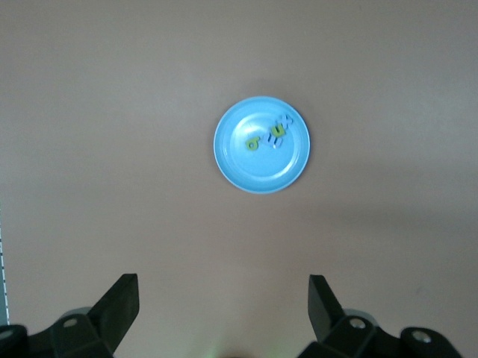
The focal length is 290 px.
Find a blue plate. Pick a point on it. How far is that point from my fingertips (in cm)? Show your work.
Where the fingertips would meet: pixel (223, 291), depth ~ 16.4 cm
Blue plate: pixel (258, 172), depth ~ 63.0 cm
Ahead = object depth - fingertip depth = 63.0 - 16.4 = 46.6 cm
Right of the fingertips ~ 4.6 cm
Down from the fingertips ~ -8.3 cm
Distance = sqrt(ahead**2 + right**2 + down**2) = sqrt(46.6**2 + 4.6**2 + (-8.3)**2) = 47.6 cm
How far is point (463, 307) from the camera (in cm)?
62.8
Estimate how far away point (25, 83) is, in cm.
66.9
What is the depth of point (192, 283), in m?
0.703
